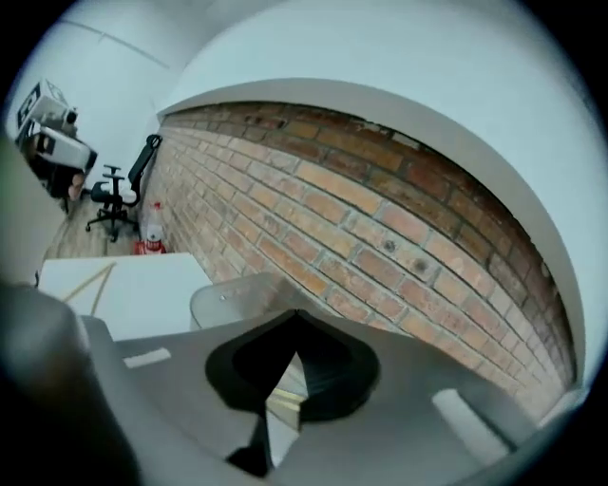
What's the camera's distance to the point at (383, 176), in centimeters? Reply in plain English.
The point at (383, 176) has a depth from the camera of 28.6 cm.
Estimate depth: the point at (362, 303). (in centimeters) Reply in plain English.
In camera coordinates, the point at (362, 303) has a depth of 30.9 cm.
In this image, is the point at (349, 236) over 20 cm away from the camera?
yes
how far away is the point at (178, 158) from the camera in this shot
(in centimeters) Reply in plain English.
Relative to the camera, the point at (178, 158) sits at a depth of 70.5 cm.
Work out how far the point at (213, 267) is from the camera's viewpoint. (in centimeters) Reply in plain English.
The point at (213, 267) sits 51.1 cm from the camera.
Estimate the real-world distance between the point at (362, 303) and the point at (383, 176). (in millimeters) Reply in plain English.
The point at (362, 303) and the point at (383, 176) are 301 mm apart.
